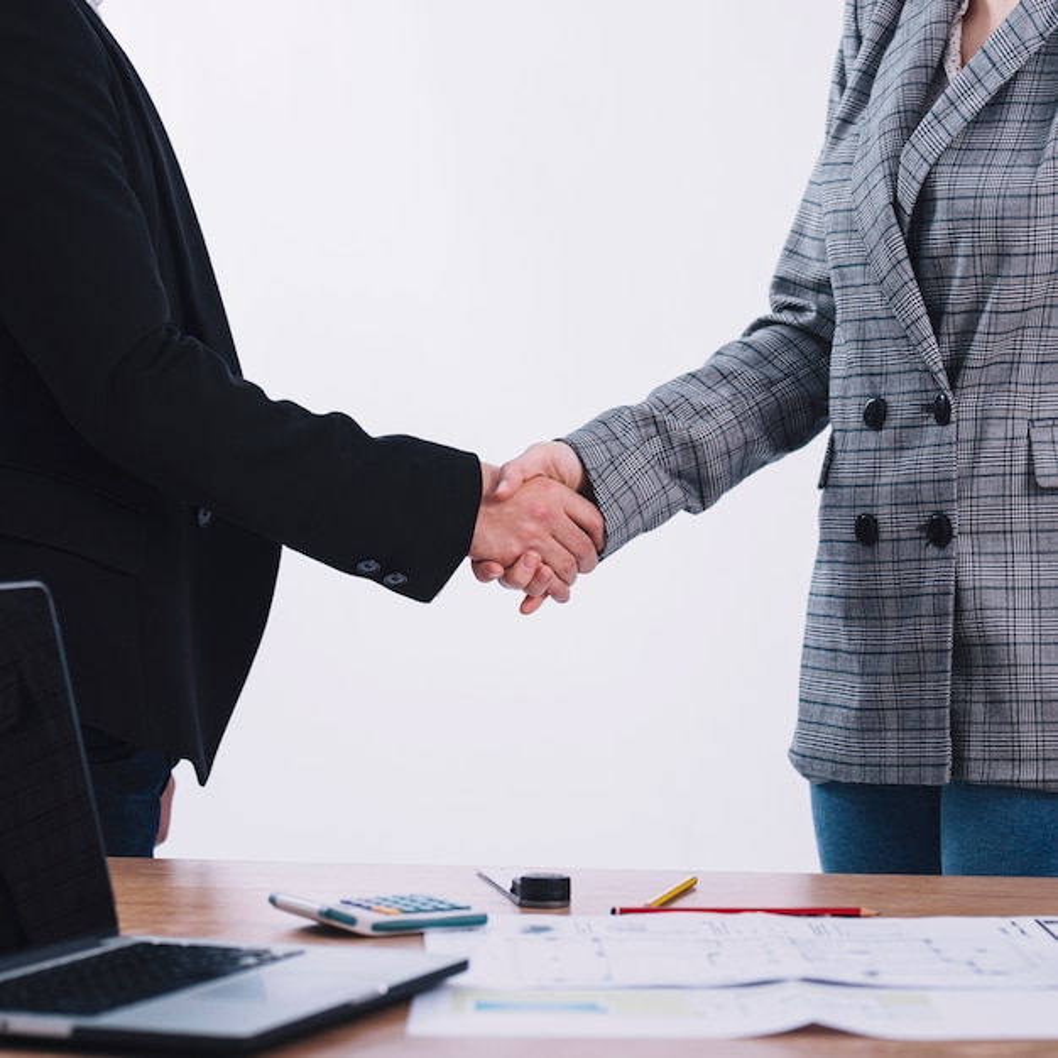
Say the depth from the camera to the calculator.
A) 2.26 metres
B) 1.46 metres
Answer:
B)
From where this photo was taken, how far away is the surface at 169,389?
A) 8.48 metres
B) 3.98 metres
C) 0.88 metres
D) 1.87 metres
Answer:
D)
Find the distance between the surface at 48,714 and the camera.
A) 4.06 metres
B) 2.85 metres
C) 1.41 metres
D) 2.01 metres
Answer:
C)
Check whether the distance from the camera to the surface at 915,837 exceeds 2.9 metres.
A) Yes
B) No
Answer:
B)
